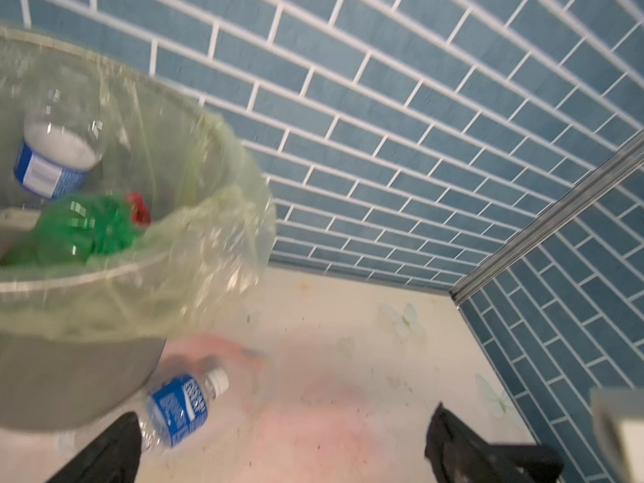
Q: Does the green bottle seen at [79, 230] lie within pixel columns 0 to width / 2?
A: yes
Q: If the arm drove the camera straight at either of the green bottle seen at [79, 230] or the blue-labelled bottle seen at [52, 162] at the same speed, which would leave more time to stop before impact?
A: the blue-labelled bottle
